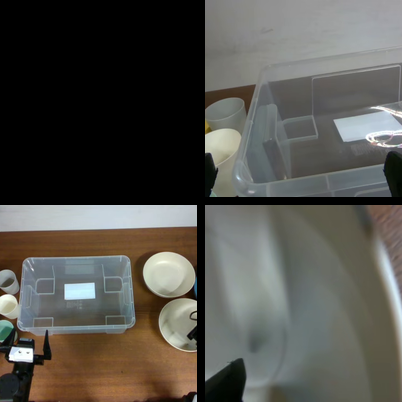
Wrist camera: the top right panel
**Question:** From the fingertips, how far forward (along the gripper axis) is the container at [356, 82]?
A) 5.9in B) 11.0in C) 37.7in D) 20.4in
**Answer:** B) 11.0in

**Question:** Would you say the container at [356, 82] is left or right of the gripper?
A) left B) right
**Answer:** B) right

